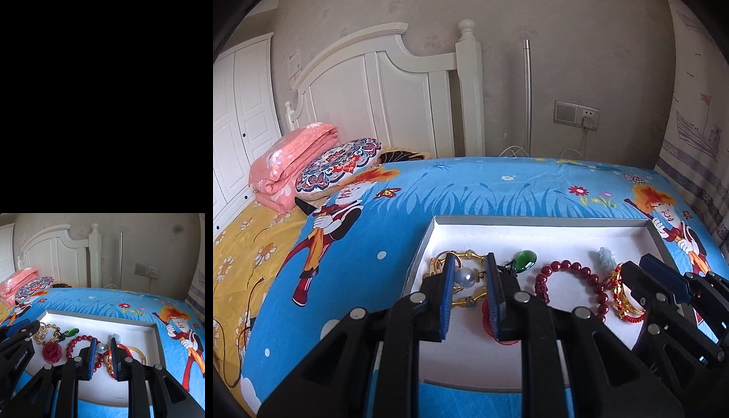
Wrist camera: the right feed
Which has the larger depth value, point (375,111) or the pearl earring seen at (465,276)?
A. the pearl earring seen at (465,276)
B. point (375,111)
B. point (375,111)
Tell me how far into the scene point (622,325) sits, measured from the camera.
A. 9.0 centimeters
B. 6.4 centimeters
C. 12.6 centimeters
C. 12.6 centimeters
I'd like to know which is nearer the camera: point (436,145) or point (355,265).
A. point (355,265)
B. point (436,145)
A. point (355,265)
